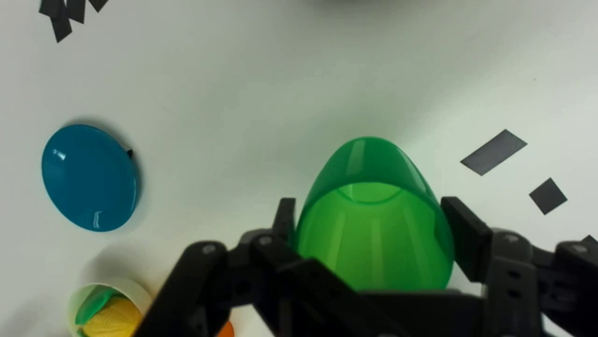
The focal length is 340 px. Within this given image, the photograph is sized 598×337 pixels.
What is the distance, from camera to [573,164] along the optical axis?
237 mm

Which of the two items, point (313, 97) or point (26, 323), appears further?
point (26, 323)

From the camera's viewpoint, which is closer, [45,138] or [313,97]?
[313,97]

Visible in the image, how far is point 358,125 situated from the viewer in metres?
0.256

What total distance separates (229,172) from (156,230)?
0.307 ft

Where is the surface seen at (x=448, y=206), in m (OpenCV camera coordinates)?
(0.066, 0.017, 0.153)

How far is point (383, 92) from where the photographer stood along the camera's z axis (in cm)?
24.7

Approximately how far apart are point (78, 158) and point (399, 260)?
28.3cm

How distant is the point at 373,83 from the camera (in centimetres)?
24.7

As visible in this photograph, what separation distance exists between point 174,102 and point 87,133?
8.5cm

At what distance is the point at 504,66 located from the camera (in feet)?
0.752

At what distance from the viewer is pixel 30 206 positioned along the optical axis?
332mm

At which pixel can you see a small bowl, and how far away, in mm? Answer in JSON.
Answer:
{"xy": [133, 289], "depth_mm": 306}

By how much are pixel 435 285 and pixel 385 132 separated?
0.434 feet

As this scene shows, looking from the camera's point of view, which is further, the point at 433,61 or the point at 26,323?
the point at 26,323

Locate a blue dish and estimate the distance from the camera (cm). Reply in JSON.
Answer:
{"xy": [89, 178], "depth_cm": 30.5}

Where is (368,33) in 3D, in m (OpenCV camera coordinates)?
(0.048, -0.095, 0.239)

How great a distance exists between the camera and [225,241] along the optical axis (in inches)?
11.88

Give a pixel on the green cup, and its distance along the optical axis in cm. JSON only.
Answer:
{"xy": [373, 159], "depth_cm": 16.4}

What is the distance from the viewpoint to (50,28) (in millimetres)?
283
